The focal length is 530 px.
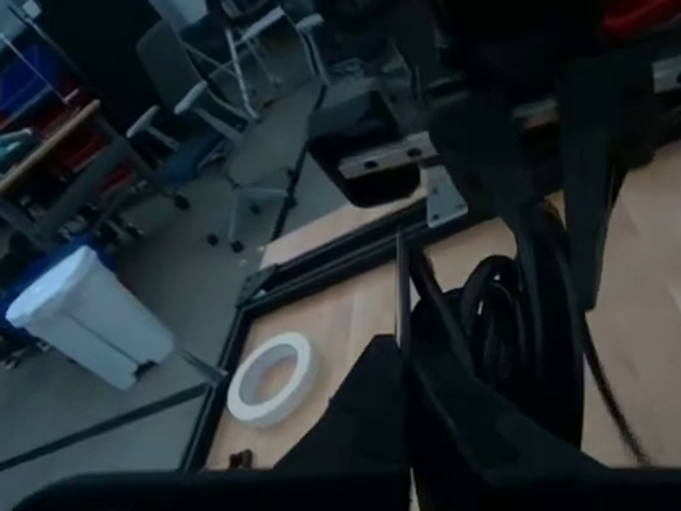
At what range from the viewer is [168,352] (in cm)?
271.8

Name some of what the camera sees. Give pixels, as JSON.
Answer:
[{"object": "coil", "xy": [514, 306]}]

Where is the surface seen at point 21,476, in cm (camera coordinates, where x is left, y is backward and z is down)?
(160.1, -267.3, 111.1)

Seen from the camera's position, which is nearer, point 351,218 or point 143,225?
point 351,218

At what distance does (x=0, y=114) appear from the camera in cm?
449.8

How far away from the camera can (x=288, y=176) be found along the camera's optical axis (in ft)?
11.04

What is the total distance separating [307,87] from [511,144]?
15.478 ft

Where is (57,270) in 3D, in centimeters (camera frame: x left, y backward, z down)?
(133.0, -253.6, 7.5)

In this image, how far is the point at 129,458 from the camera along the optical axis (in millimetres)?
2228

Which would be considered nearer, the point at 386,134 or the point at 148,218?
the point at 386,134

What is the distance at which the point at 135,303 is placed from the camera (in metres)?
2.63

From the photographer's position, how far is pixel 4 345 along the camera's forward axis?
374.8 centimetres

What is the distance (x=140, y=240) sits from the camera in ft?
14.44

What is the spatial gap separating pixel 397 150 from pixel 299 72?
16.433 ft

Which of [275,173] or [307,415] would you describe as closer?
[307,415]

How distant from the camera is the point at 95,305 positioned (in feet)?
7.97

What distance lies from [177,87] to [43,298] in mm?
1289

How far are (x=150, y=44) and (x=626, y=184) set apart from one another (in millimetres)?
3010
